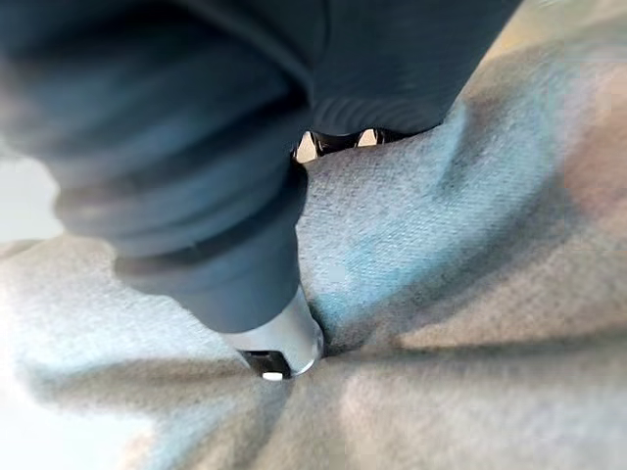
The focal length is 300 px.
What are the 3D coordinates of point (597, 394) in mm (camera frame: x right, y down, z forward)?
(61, 31, 60)

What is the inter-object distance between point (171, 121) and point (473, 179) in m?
0.078

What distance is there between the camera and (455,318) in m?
0.083

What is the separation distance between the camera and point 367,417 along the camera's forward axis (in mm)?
78

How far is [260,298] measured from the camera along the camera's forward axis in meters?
0.072

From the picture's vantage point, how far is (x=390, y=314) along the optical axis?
90 millimetres

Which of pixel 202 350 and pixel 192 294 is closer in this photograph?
pixel 192 294

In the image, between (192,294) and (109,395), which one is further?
(109,395)

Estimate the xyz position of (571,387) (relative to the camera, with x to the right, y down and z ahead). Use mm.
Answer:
(58, 31, 64)

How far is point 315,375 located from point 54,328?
0.076 meters

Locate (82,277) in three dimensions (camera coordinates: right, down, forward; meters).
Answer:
(-0.064, 0.009, 0.084)

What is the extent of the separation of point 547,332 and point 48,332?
13.4cm

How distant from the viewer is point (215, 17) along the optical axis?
39mm

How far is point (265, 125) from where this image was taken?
5.3 centimetres

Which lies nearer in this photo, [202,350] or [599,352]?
[599,352]

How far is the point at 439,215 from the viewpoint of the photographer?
8.4 centimetres

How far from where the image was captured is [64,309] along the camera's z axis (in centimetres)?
8.3

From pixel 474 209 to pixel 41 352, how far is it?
13.1 centimetres

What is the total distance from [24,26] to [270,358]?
0.260 ft

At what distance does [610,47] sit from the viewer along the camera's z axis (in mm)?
95

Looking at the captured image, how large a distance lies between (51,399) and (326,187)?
0.103 meters
